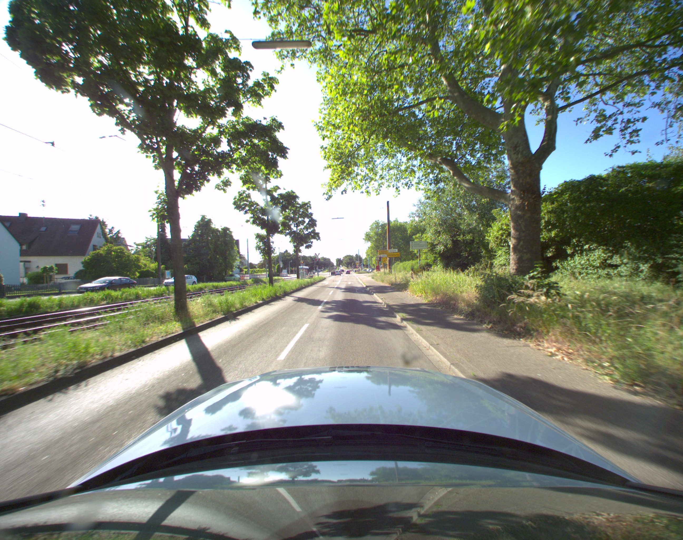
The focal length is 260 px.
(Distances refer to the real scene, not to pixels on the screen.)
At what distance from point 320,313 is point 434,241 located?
16042 millimetres

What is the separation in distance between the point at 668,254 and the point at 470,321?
24.6 ft

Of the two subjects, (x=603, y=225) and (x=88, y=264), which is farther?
(x=88, y=264)

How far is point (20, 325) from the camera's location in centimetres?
919

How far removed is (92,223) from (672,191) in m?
57.2

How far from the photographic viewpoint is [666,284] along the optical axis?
8.55 meters

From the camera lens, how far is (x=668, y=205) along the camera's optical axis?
27.6 ft

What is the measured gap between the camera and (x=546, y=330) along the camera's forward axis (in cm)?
459

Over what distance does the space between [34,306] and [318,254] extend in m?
32.5

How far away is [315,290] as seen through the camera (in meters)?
19.8

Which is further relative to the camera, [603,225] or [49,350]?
[603,225]

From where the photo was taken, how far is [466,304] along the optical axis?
7781mm

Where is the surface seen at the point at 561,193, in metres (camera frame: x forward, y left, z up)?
(10.28, -8.67, 2.98)

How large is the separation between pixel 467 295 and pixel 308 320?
211 inches

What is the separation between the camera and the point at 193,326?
677cm

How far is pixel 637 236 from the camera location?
354 inches

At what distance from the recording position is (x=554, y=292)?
6894 mm

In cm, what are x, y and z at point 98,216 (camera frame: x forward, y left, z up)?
(4591, 4457, 915)

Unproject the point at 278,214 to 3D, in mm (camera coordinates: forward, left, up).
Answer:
(18689, 4937, 3916)

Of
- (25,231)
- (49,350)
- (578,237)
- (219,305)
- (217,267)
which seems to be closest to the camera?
(49,350)

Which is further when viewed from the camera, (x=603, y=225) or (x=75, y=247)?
(x=75, y=247)

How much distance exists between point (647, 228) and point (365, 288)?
15.7 metres

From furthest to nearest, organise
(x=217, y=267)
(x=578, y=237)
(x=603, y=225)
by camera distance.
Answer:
(x=217, y=267), (x=578, y=237), (x=603, y=225)
